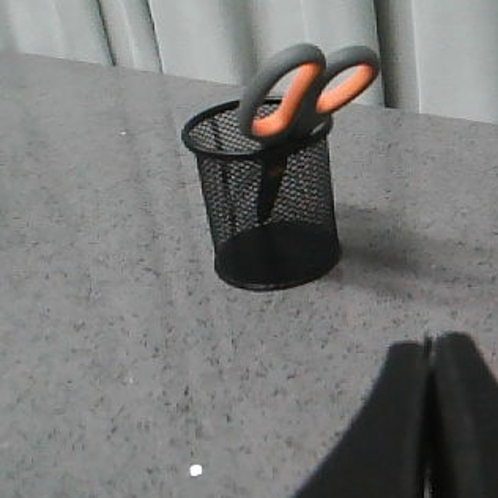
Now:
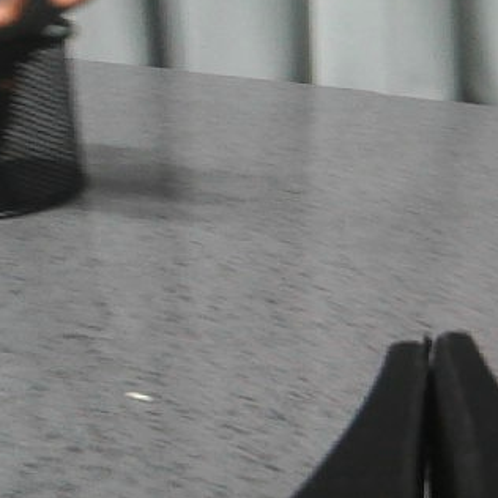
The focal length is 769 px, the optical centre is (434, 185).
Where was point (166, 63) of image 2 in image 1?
[396, 102]
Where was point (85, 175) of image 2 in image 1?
[340, 244]
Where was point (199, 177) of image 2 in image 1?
[438, 248]
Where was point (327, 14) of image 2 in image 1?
out of view
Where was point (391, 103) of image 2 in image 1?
out of view
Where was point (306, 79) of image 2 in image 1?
out of view
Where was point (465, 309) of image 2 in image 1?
out of view
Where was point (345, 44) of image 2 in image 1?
out of view
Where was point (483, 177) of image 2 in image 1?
out of view
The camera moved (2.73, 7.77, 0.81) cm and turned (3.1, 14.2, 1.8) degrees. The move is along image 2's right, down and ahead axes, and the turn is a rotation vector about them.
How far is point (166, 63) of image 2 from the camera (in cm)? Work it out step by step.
In image 1: (396, 102)
Lens distortion: small
With the camera's turn undone = (396, 102) rotated by (-3.1, -14.2, -1.8) degrees = (197, 146)
Parallax in y = 146 - 63 = 83 px
Pixels from centre = 146 - 185 = -39 px
Depth = (focal length * move down - pixels from centre * move ahead) / parallax = (769 * 7.77 - (-39) * 0.81) / 83 = (5975.13 - (-31.59)) / 83 = 6006.72 / 83 = 72.4 cm
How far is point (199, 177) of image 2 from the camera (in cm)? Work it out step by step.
In image 1: (438, 248)
Lens distortion: small
With the camera's turn undone = (438, 248) rotated by (-3.1, -14.2, -1.8) degrees = (246, 296)
Parallax in y = 296 - 177 = 119 px
Pixels from centre = 296 - 185 = 111 px
Depth = (focal length * move down - pixels from centre * move ahead) / parallax = (769 * 7.77 - 111 * 0.81) / 119 = (5975.13 - 89.91) / 119 = 5885.22 / 119 = 49.5 cm
